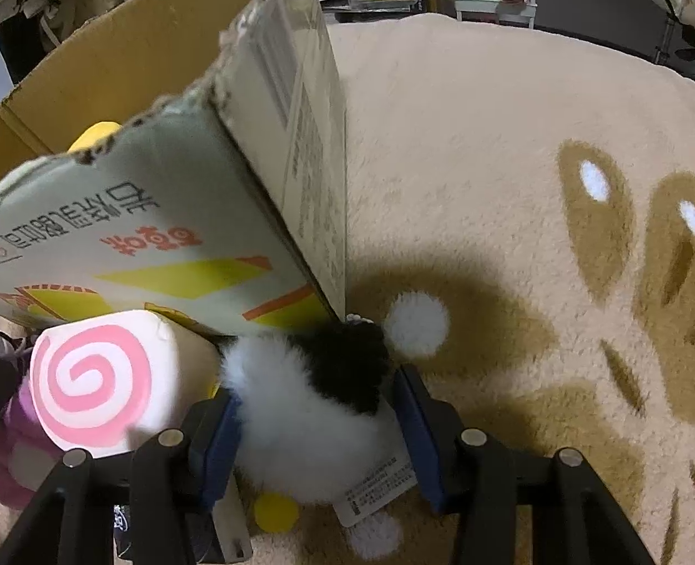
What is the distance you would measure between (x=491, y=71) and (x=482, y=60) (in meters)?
0.019

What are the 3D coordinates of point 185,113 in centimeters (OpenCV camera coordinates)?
(-2.1, -2.2, 3.7)

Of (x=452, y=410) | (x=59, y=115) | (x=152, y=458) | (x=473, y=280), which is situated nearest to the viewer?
(x=152, y=458)

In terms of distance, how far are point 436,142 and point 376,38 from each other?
0.502 ft

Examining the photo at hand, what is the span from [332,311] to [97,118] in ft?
0.707

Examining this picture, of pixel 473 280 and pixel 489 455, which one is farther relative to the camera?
pixel 473 280

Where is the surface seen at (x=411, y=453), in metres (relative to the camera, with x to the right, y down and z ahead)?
(0.018, 0.046, 0.083)

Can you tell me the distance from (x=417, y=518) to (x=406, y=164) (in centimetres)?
16.1

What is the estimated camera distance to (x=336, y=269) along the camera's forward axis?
119 mm

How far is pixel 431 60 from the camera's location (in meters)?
0.212

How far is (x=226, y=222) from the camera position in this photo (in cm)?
6.1

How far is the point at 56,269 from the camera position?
0.074 meters

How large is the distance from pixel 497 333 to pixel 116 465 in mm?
134

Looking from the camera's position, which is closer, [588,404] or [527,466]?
[527,466]

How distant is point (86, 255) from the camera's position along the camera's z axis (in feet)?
0.225

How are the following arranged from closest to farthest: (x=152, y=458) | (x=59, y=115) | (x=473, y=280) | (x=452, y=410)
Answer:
(x=152, y=458) → (x=452, y=410) → (x=473, y=280) → (x=59, y=115)

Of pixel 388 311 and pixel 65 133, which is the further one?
pixel 65 133

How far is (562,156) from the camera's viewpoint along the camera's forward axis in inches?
6.05

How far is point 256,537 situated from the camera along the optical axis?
0.348 feet

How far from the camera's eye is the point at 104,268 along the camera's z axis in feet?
0.249

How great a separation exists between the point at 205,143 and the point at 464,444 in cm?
8.2

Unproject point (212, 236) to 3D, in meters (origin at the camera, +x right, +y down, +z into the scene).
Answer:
(-0.027, -0.009, 0.065)

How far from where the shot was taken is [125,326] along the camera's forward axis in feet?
0.318
